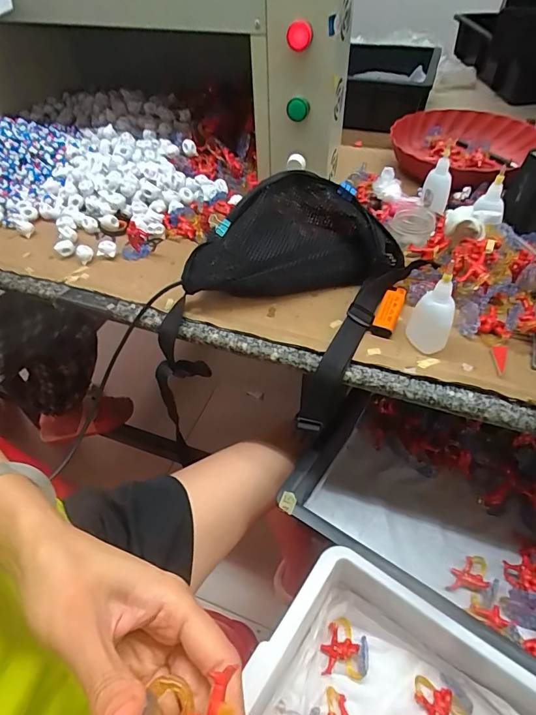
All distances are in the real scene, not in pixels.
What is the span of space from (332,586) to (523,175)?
1.933 ft

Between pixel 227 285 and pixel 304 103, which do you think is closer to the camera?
pixel 227 285

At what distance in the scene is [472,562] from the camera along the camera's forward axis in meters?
0.533

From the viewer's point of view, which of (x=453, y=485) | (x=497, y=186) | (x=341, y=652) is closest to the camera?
(x=341, y=652)

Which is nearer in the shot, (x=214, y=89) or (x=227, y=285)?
(x=227, y=285)

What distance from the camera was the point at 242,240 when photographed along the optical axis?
1.622 feet

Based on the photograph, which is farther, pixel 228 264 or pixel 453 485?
pixel 453 485

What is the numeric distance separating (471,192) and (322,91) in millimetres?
276

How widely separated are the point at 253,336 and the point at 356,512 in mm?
298

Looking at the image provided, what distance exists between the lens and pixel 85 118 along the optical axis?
89.5 centimetres

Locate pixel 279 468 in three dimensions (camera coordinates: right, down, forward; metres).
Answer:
(0.016, 0.155, 0.586)

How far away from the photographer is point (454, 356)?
44.4 cm

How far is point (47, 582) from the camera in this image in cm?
20.2

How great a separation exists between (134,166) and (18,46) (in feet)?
1.726

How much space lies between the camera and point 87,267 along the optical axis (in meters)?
0.583

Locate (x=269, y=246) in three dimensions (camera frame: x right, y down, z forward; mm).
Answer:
(2, -132, 494)

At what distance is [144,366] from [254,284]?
121.1 centimetres

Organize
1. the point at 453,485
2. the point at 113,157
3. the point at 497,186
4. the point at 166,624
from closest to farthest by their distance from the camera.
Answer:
1. the point at 166,624
2. the point at 497,186
3. the point at 453,485
4. the point at 113,157

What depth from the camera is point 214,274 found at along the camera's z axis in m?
0.485

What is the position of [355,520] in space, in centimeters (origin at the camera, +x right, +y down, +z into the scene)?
(12.2, 22.6, 57.8)

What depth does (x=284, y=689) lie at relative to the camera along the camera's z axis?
1.493 feet

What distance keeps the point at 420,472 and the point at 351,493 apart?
0.364ft

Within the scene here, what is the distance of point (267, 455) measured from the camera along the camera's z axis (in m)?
0.585
